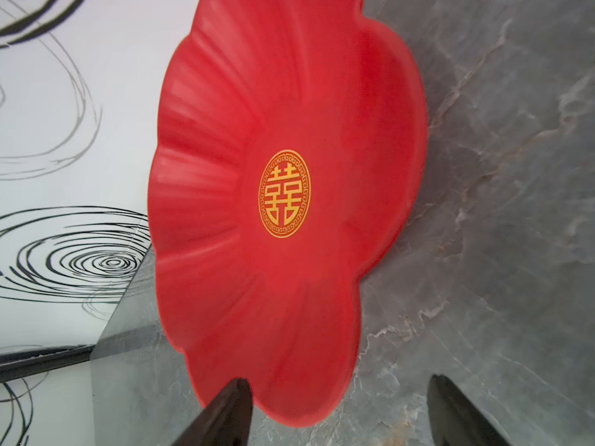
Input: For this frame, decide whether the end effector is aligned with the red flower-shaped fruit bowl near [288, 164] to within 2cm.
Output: no
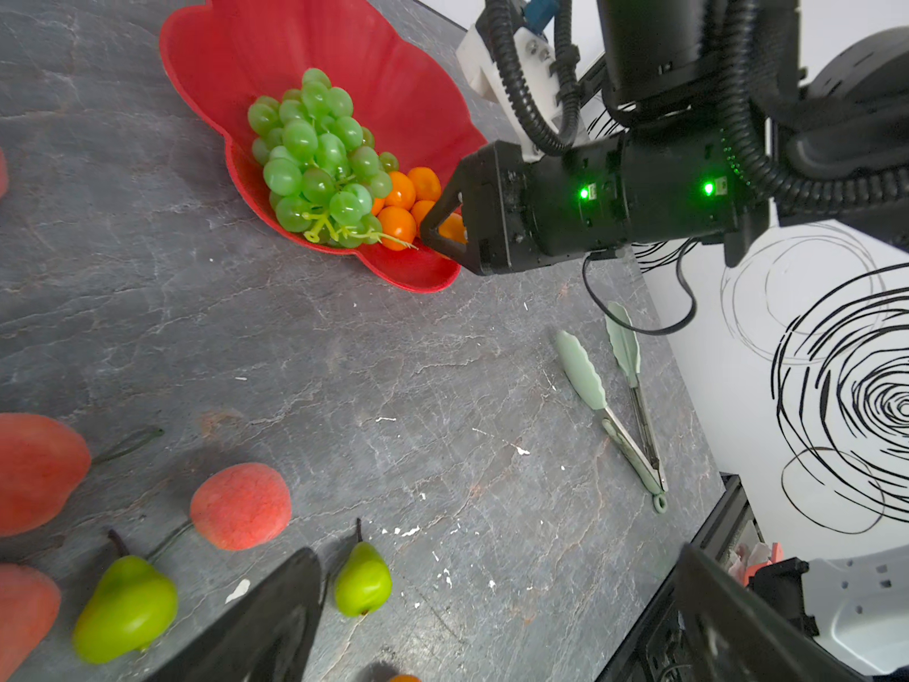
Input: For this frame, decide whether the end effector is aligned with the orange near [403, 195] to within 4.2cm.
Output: no
